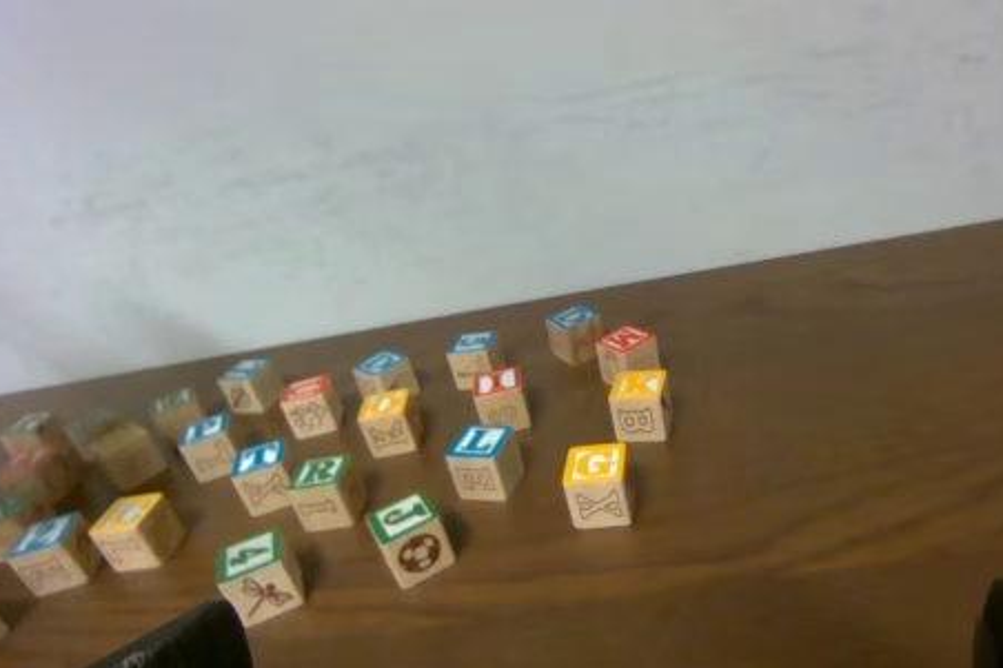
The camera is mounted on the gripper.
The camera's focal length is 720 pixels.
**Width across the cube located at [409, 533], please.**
I'd estimate 29 millimetres.

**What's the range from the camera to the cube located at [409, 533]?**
I'd say 341 millimetres.

